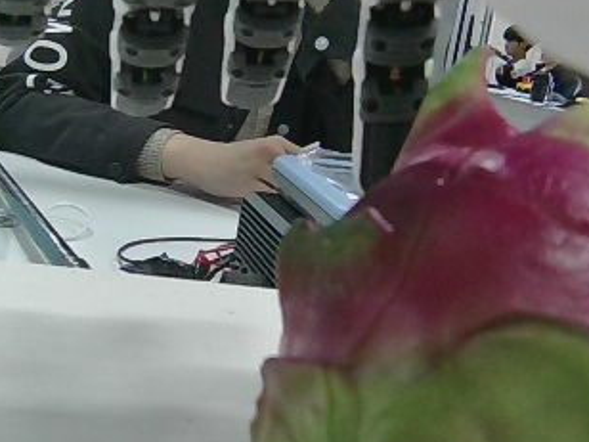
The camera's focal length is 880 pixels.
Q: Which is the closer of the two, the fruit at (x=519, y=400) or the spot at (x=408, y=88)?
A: The fruit at (x=519, y=400) is nearer.
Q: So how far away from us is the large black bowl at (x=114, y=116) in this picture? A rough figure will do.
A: I can't tell, because I don't see any large black bowl.
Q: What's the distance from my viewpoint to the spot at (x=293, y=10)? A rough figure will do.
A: 0.19 metres, roughly.
